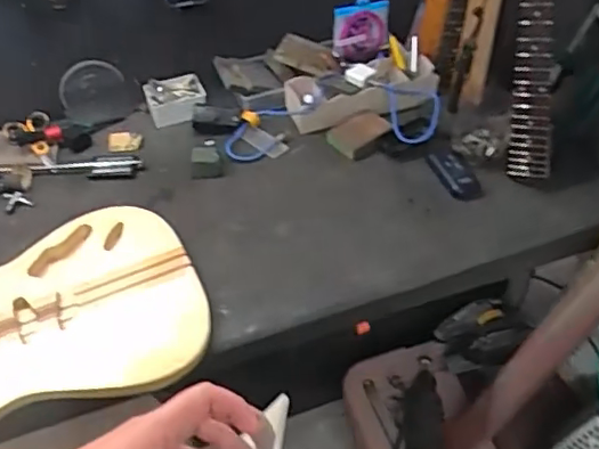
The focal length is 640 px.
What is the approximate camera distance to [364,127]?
1162 millimetres

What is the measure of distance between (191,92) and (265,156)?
8.07 inches

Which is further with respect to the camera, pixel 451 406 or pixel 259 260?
pixel 451 406

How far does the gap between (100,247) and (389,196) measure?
0.476 meters

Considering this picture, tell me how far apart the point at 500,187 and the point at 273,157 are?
390 mm

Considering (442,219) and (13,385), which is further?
(442,219)

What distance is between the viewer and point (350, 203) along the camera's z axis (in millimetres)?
1076

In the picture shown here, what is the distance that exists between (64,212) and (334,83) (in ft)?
1.757

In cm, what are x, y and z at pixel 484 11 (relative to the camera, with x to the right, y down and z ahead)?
(30.0, -34.6, 107.1)

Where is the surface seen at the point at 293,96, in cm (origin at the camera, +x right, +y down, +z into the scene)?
(-1.2, -24.1, 121.1)

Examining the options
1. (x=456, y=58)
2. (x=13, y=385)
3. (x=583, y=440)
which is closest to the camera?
(x=13, y=385)

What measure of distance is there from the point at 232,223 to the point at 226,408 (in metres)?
0.597

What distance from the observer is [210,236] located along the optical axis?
41.31 inches

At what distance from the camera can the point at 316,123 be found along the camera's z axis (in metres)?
1.162

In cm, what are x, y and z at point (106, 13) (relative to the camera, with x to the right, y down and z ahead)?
(-34.1, -37.3, 112.3)

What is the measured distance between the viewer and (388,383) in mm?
1272

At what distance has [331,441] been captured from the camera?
1.549 metres

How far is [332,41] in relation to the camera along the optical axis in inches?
51.24

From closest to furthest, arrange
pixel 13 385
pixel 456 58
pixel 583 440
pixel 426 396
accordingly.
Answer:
1. pixel 13 385
2. pixel 583 440
3. pixel 456 58
4. pixel 426 396

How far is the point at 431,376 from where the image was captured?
128.5 cm

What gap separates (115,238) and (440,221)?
0.518m

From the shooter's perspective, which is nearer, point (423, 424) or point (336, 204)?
point (336, 204)

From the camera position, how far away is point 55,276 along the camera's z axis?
939 millimetres
